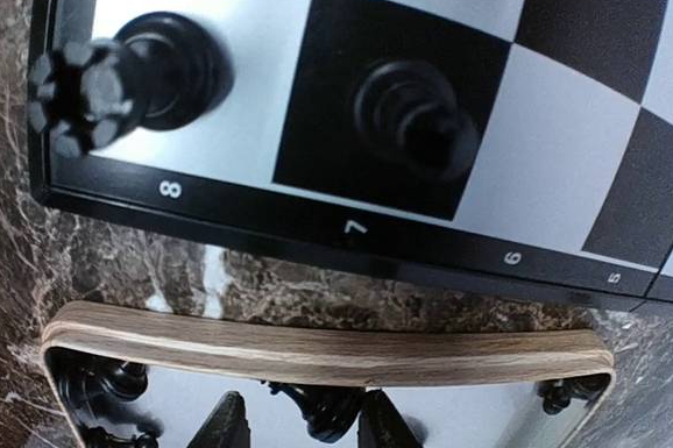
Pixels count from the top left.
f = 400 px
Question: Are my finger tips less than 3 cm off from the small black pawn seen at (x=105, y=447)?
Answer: no

